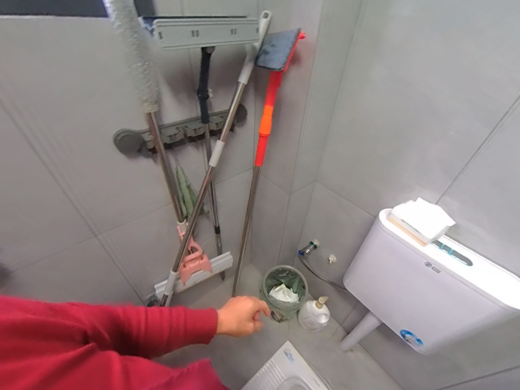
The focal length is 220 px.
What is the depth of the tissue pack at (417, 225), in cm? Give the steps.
Edges: (399, 204), (441, 235)
True span ≈ 14.9 cm
Apparent span = √((441 - 399)² + (235 - 204)²) = 52 px
Depth = focal length × true span / apparent span = 220 × 14.9 / 52 = 63.0 cm
